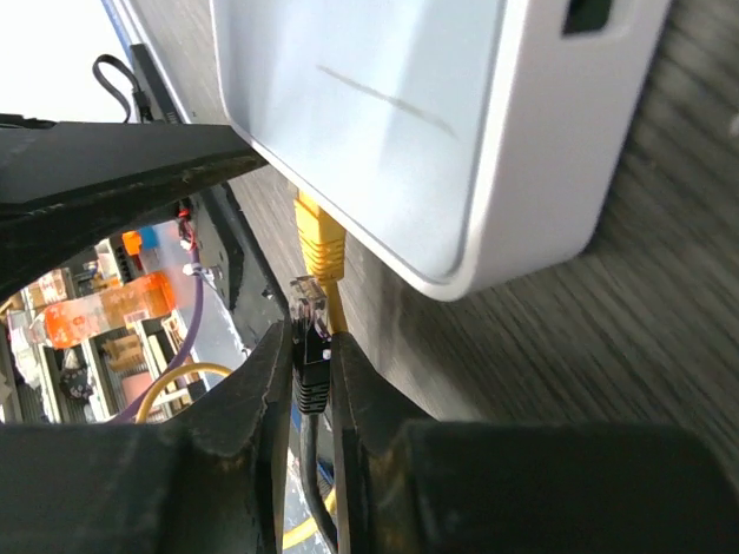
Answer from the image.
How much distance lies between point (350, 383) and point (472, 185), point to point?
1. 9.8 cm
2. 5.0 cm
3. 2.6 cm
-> 2
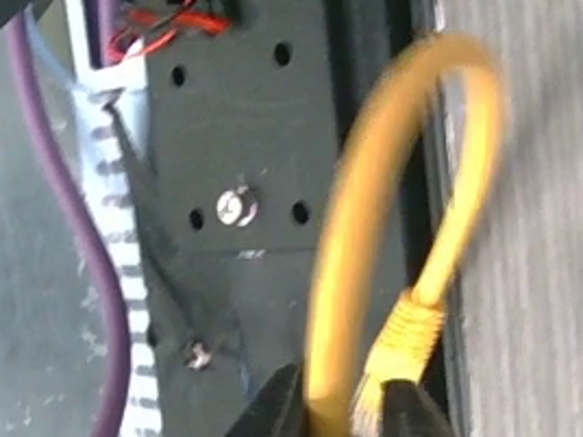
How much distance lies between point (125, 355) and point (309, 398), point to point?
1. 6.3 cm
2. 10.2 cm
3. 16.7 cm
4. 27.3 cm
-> 3
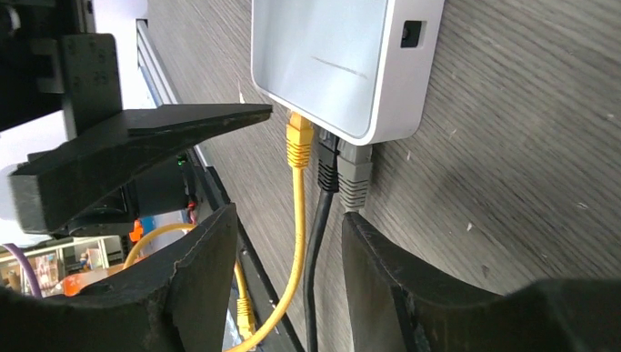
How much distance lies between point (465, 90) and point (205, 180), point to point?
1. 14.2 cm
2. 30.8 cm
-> 2
